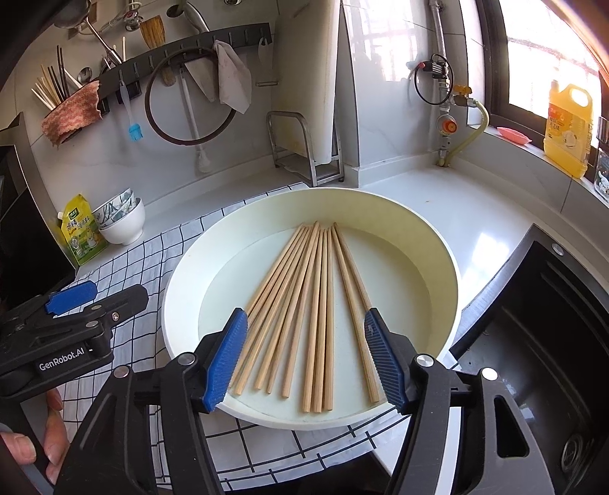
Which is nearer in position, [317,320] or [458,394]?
[458,394]

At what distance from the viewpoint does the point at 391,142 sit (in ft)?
1.522

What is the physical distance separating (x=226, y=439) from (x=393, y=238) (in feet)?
0.997

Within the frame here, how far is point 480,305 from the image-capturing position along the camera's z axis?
23.4cm

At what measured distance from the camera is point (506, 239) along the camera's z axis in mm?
308

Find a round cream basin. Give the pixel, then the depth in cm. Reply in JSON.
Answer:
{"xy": [437, 243], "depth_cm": 21.7}

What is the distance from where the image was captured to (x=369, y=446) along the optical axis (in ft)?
0.496

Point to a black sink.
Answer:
(533, 342)

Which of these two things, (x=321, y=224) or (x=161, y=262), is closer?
(x=321, y=224)

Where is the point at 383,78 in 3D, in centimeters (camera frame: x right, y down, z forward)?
(16.2, -37.9, 35.8)

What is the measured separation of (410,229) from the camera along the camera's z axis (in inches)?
10.26

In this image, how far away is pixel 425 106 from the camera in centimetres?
44.2

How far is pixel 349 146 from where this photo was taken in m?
0.451

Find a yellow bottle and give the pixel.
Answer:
[567, 129]

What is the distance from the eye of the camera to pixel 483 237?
0.320m

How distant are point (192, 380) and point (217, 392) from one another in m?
0.011

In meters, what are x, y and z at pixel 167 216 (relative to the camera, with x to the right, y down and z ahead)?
(-0.357, -0.113, 0.522)

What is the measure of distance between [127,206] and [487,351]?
0.842m

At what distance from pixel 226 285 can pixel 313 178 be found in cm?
30.0

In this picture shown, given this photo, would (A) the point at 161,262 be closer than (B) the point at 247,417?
No
